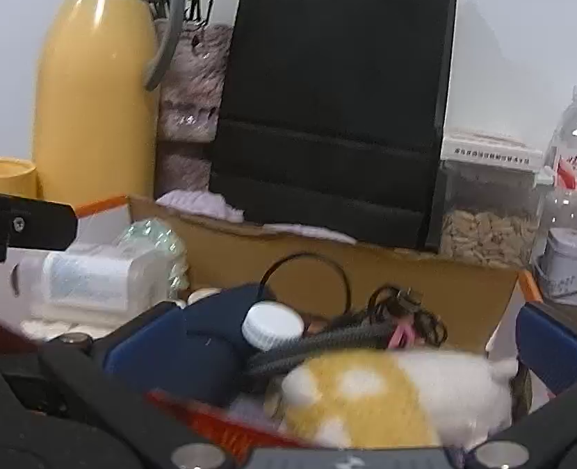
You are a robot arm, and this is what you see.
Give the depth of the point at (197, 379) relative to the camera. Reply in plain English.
The point at (197, 379) is at a depth of 0.220 meters.
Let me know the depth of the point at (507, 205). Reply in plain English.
In this image, the depth of the point at (507, 205) is roughly 0.480 meters.
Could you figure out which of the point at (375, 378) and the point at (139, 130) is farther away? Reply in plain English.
For the point at (375, 378) versus the point at (139, 130), the deeper object is the point at (139, 130).
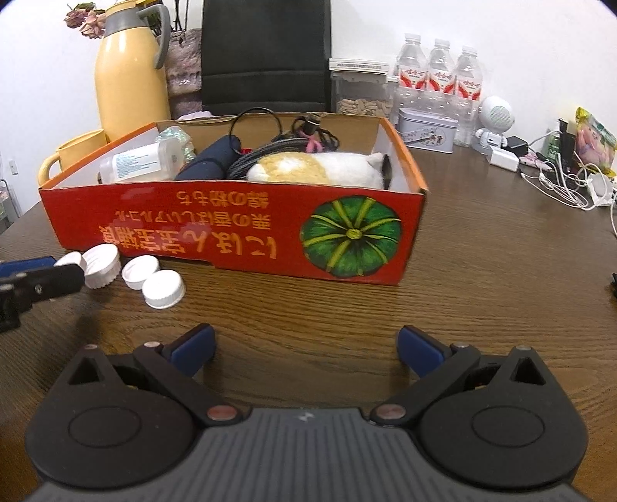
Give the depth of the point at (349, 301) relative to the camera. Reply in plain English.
The point at (349, 301) is at a depth of 0.178 meters.
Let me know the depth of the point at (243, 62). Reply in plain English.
In this image, the depth of the point at (243, 62) is roughly 0.440 meters.
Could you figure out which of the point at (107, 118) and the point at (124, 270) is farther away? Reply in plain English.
For the point at (107, 118) versus the point at (124, 270), the deeper object is the point at (107, 118).
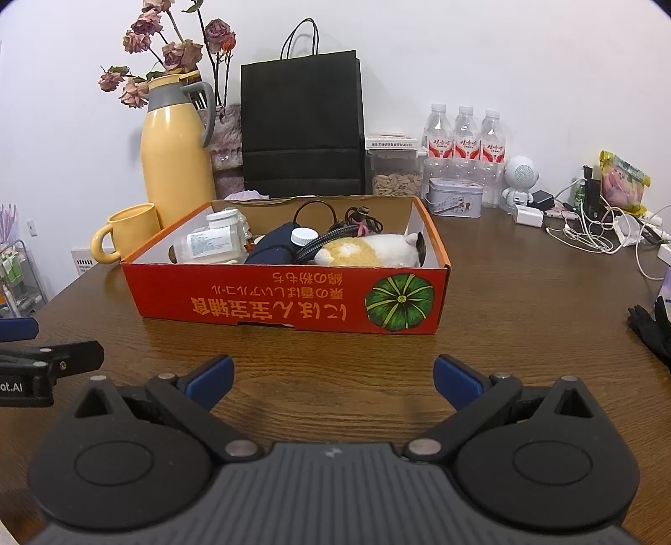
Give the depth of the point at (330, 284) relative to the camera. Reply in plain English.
The point at (330, 284) is at a depth of 0.251 meters.
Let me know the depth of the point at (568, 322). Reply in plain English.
In this image, the depth of the point at (568, 322) is roughly 0.269 meters.
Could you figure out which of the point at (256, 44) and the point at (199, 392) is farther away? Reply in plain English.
For the point at (256, 44) versus the point at (199, 392), the deeper object is the point at (256, 44).
